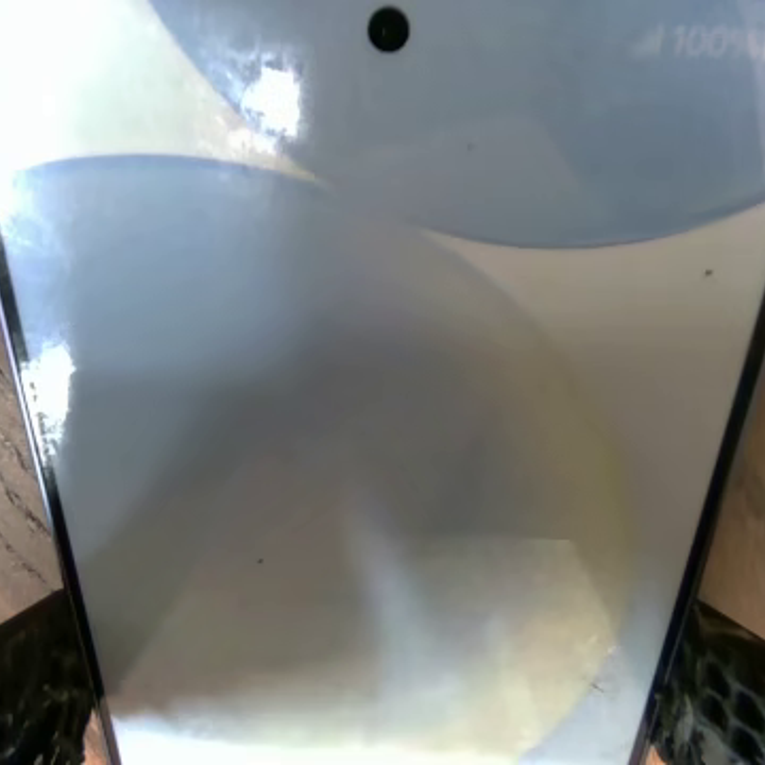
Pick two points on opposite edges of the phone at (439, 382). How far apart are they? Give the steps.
Real size ≈ 7.9 cm
Edges: (18, 382), (755, 382)
Apparent size = 755 - 18 = 737 px
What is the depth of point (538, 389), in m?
0.071
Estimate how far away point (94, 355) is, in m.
0.071
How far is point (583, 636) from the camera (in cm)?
8.5
